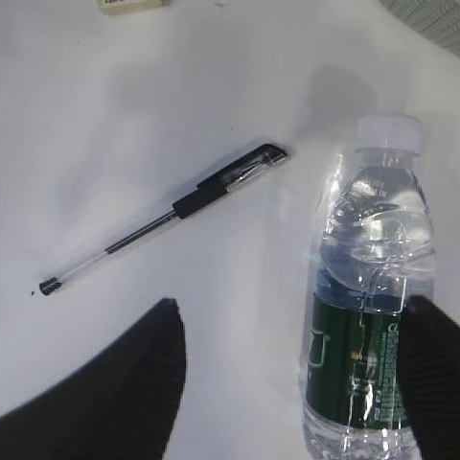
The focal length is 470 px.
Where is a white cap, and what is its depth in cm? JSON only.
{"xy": [398, 131], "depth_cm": 23.0}
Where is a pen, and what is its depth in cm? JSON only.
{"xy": [241, 172], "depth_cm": 25.9}
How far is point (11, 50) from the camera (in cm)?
25.3
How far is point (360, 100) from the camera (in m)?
0.269
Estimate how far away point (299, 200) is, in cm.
26.9
